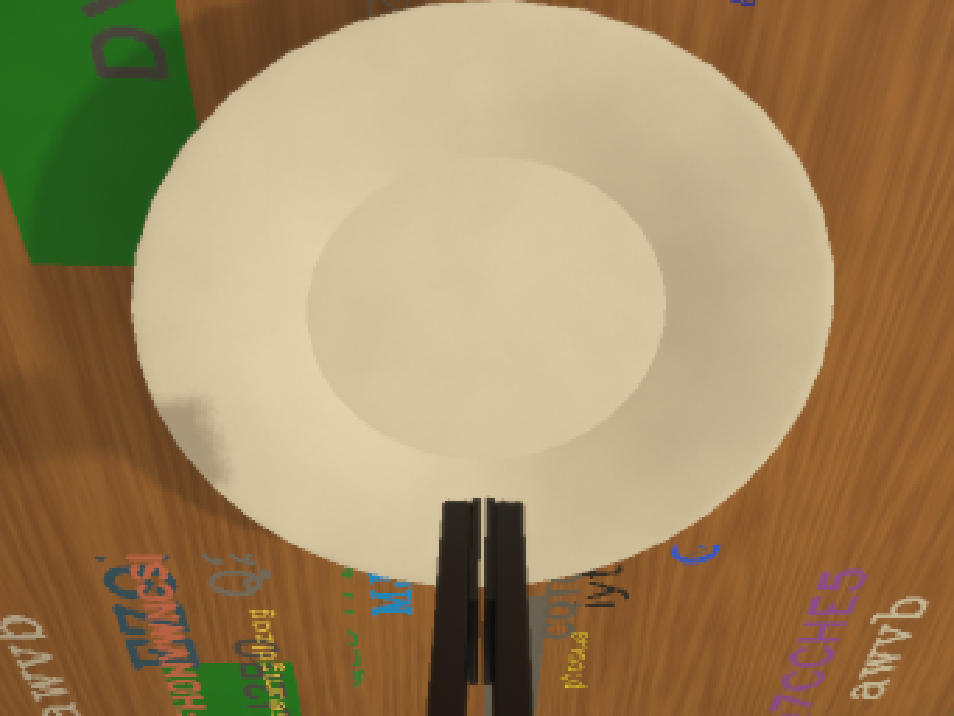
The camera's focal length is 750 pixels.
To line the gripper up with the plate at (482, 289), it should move 0.0 centimeters left and 2.3 centimeters up.
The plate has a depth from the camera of 17.2 centimeters.
